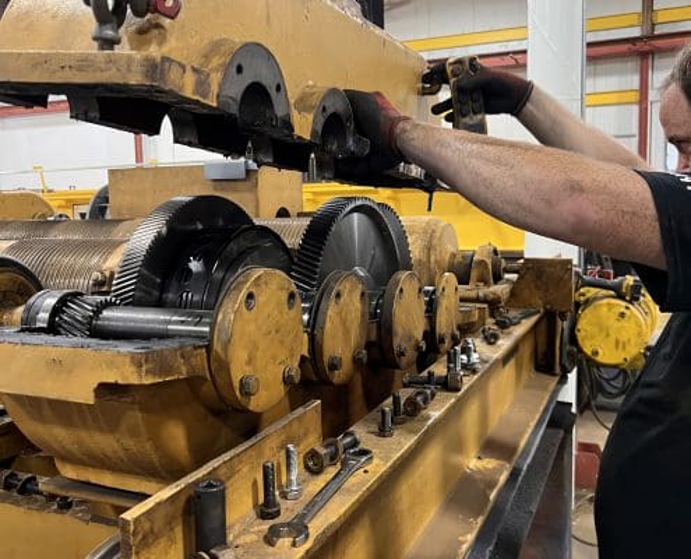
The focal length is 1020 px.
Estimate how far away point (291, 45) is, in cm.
165.6
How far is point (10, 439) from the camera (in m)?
1.952
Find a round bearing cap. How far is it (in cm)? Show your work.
Location: (256, 340)
Edges: (243, 410), (267, 270)
Size in pixels = sqrt((267 - 243)^2 + (410 - 270)^2) = 142 px
Real size: about 21.3 cm
Distance from the camera = focal length * real size / size in pixels = 1020 * 21.3 / 142 = 153.0 cm
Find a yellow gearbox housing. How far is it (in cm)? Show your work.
Location: (614, 327)
Edges: (575, 298), (644, 348)
Size in pixels = sqrt((644 - 575)^2 + (348 - 298)^2) = 85 px
Real size: about 26.9 cm
Distance from the camera = focal length * real size / size in pixels = 1020 * 26.9 / 85 = 322.8 cm
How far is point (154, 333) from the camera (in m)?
1.532
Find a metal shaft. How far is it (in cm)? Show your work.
Location: (151, 323)
Edges: (94, 323), (210, 323)
Size in pixels = 210 - 94 = 116 px
Real size: about 17.6 cm
Distance from the camera = focal length * real size / size in pixels = 1020 * 17.6 / 116 = 154.8 cm
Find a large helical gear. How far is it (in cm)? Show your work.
Location: (162, 243)
Edges: (110, 294), (219, 197)
Size in pixels = sqrt((219 - 110)^2 + (294 - 197)^2) = 146 px
Real size: about 25.3 cm
Distance from the camera = focal length * real size / size in pixels = 1020 * 25.3 / 146 = 176.8 cm
